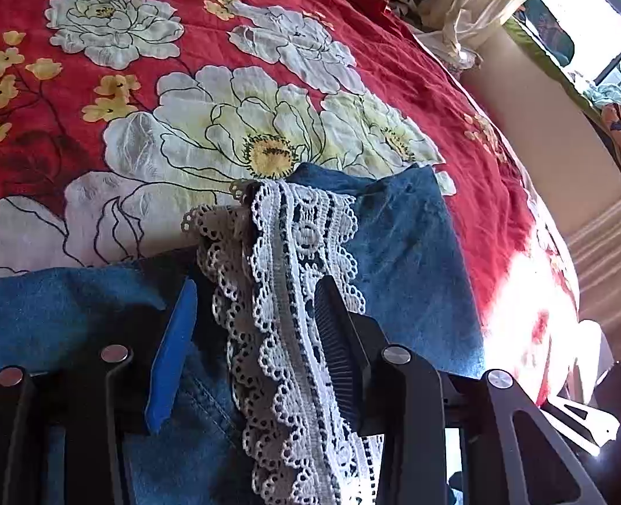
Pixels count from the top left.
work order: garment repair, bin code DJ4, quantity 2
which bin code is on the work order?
the bin code is DJ4.
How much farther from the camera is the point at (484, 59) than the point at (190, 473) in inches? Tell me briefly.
By about 56.4 inches.
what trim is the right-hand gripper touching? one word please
lace
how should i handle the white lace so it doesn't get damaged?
grip gently, don't snag or pull
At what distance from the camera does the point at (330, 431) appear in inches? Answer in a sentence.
Its depth is about 5.2 inches.
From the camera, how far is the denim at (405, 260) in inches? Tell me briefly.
Close to 8.0 inches.
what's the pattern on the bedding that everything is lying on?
big pale flowers on red
